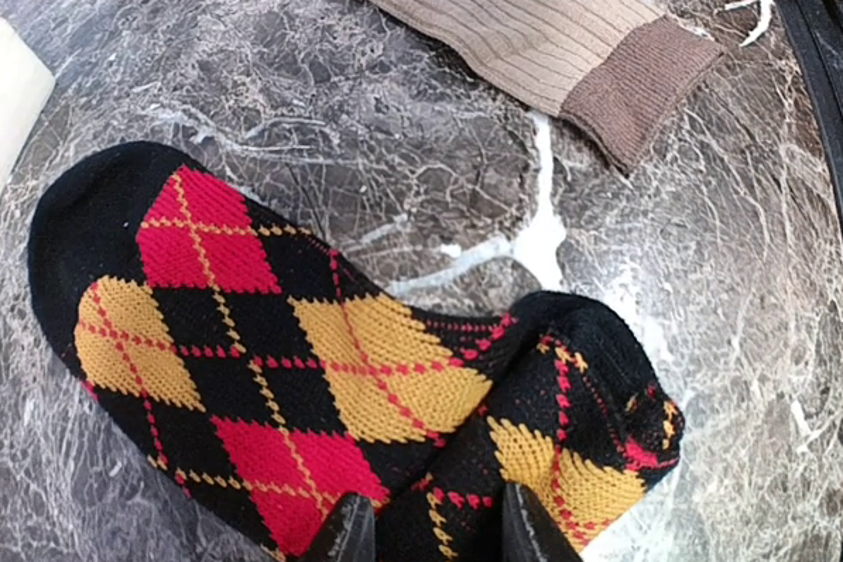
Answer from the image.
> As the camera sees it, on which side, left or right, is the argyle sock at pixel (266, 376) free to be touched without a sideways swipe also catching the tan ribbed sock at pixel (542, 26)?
left
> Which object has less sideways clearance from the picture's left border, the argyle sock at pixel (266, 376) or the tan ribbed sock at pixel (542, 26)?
the argyle sock
